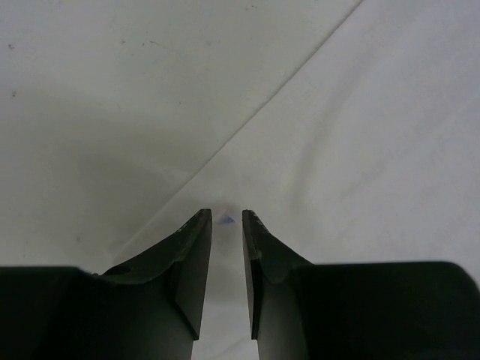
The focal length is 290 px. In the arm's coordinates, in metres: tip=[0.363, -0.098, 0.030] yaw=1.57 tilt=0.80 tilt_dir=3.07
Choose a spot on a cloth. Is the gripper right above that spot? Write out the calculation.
Cloth: pixel (360, 187)
Going straight down, the gripper lands at: (223, 209)
Offset right in the picture ~ 0.080 m
Offset up in the picture ~ 0.012 m
Picture right, in the arm's axes = (cos(yaw), sin(yaw)) = (cos(1.57), sin(1.57)) = (0.001, 1.000)
Picture up, in the arm's axes = (-sin(yaw), cos(yaw)) = (-1.000, 0.001)
Move = offset right * picture right + offset up * picture up = 0.080 * (0.001, 1.000) + 0.012 * (-1.000, 0.001) = (-0.012, 0.080) m
Goal = tip + move = (0.363, -0.098) + (-0.012, 0.080) = (0.351, -0.018) m
Distance to move = sqrt((-0.012)**2 + 0.080**2) = 0.081 m
Lined up (within 0.02 m)? 0.081 >= 0.02, so no
